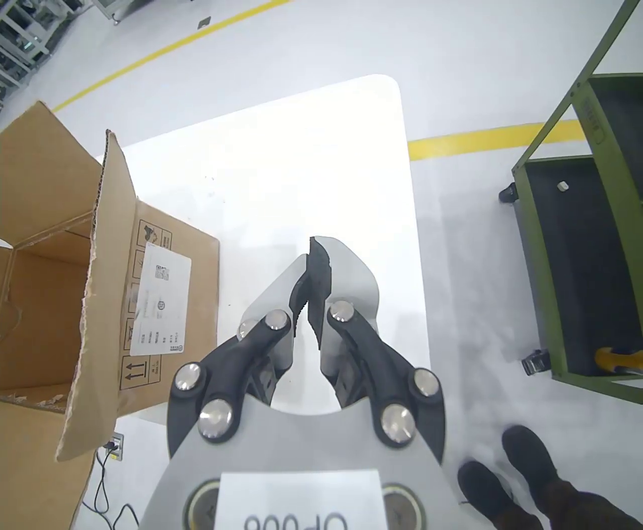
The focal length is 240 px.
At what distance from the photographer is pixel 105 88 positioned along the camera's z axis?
2.059 m

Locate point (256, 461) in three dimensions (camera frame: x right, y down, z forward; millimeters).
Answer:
(-11, 45, 51)

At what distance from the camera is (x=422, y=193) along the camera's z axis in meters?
0.957

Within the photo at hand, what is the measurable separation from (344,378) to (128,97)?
2673mm

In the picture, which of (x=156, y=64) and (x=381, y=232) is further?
(x=156, y=64)

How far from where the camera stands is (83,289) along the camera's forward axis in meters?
0.470

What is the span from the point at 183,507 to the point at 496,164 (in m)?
1.219

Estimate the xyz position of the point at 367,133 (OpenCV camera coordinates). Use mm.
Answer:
(97, -206, 389)

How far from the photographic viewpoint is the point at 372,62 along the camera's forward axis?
1.215 meters

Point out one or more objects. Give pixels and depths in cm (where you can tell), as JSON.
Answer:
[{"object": "box", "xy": [46, 165], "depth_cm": 24.3}, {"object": "green wheeled cart", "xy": [577, 242]}]

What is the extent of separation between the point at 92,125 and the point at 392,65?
7.857 ft

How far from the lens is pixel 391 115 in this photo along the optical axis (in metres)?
0.382

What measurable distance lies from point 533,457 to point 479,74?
1.479 meters

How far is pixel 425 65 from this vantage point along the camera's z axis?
3.650 ft

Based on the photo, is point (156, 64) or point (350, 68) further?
point (156, 64)

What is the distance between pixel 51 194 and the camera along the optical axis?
0.277 m

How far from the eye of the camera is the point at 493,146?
2.999 feet

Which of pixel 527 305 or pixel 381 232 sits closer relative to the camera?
pixel 381 232
